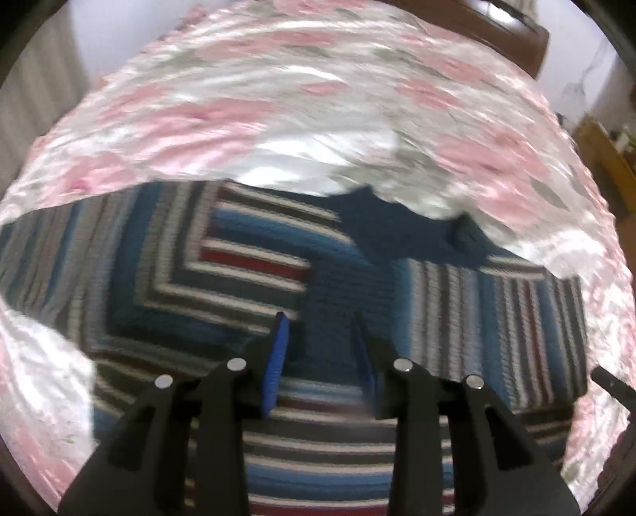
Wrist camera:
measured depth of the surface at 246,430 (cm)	13.4
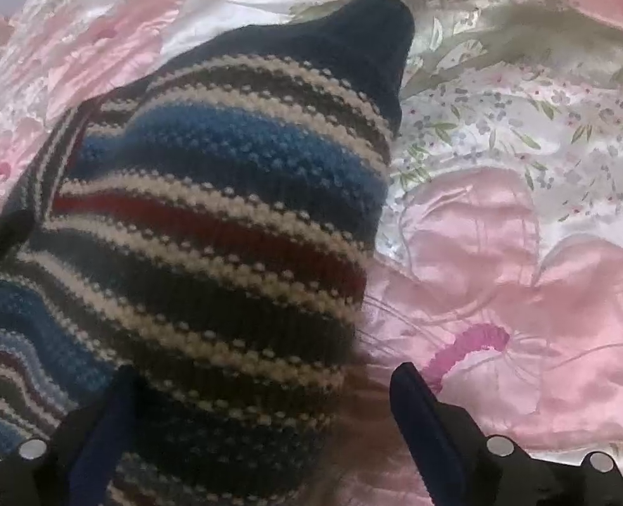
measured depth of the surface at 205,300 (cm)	10.8
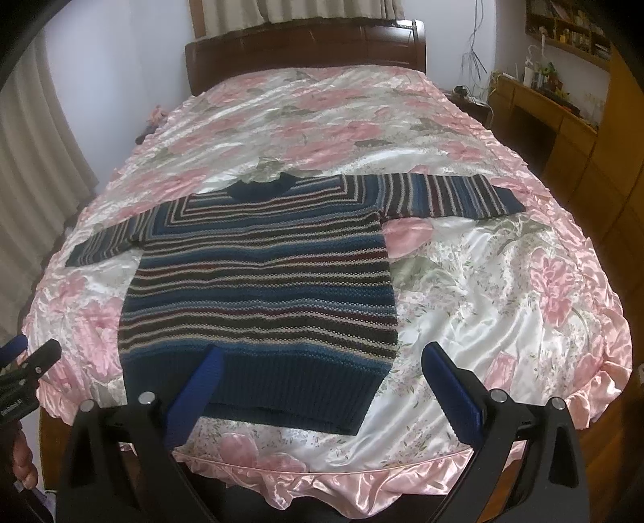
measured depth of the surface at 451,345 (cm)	30.3
